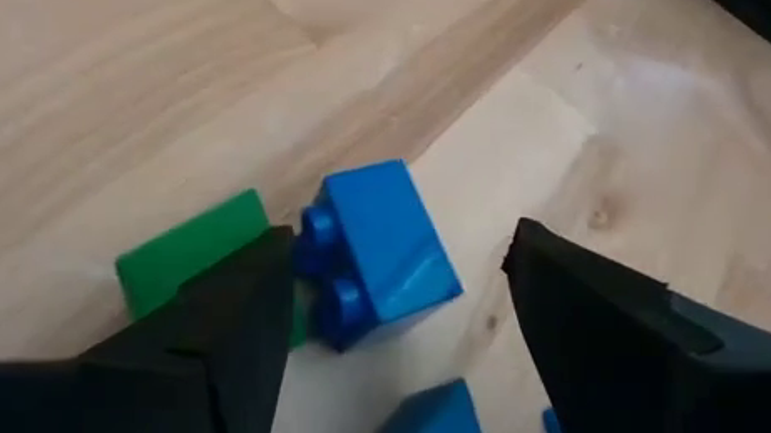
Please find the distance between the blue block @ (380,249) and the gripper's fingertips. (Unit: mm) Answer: Approximately 5 mm
